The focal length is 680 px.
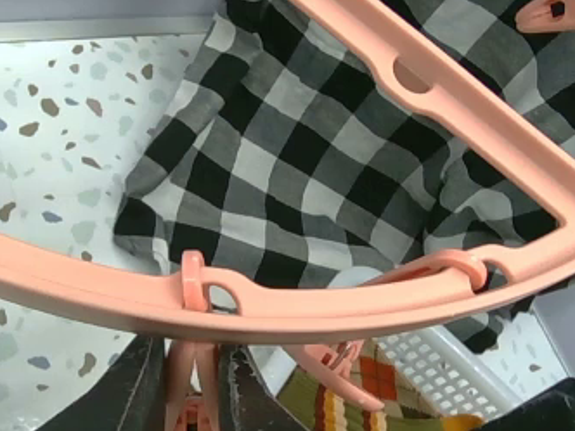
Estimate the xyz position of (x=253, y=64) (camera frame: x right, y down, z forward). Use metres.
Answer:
(-0.031, -0.133, 0.601)

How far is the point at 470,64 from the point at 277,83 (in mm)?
171

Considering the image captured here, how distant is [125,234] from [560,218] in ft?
1.37

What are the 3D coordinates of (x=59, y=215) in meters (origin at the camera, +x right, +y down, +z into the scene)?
(-0.181, 0.000, 0.525)

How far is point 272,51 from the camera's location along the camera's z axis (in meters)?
0.60

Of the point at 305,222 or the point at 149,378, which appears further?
the point at 305,222

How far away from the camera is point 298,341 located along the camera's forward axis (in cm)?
13.7

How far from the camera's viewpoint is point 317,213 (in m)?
0.66

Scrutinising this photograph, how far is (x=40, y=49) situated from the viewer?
58.9cm

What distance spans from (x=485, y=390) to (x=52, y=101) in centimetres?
43.0

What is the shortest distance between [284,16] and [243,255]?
0.666 feet

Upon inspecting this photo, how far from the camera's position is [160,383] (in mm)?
122

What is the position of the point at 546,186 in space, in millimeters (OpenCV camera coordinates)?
(62, -7, 168)

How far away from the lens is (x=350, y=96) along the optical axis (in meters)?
0.61

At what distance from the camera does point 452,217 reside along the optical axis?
56.3 centimetres

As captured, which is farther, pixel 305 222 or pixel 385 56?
pixel 305 222

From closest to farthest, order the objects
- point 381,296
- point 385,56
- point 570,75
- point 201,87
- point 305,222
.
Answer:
point 381,296 < point 385,56 < point 570,75 < point 201,87 < point 305,222

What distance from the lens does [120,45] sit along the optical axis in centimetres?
63.7

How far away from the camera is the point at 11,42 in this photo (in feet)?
1.89

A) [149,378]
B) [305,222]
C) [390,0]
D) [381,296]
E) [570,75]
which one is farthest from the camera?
[305,222]

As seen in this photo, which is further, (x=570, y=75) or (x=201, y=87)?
(x=201, y=87)

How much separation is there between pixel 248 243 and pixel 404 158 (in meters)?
0.17

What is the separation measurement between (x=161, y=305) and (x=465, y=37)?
1.472 feet
